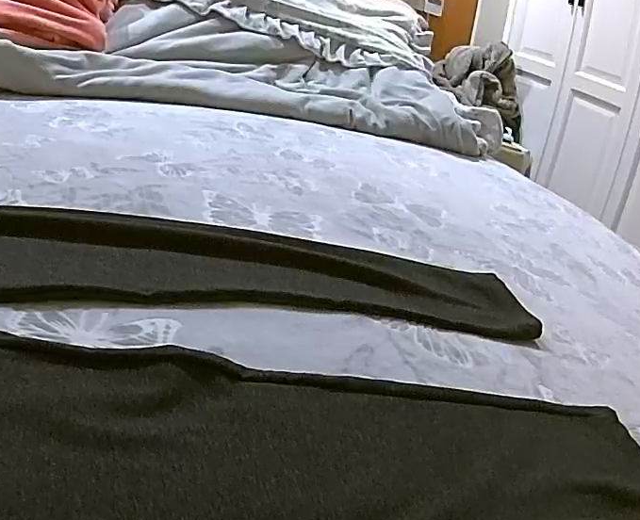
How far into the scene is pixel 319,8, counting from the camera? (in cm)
The z-distance from the camera to pixel 319,8 is 157.2 cm.
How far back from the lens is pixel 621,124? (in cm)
From where the picture was taken, pixel 621,124 is about 176.4 cm away.
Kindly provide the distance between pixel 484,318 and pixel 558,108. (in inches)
The Euclidean distance from pixel 484,318 to pixel 558,108 measures 74.6 in.
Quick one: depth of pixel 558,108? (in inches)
The estimated depth of pixel 558,108 from the camera is 81.6 in.
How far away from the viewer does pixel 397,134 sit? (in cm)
In camera coordinates, pixel 397,134 has a depth of 130.6 cm.
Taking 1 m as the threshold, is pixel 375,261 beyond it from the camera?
nope
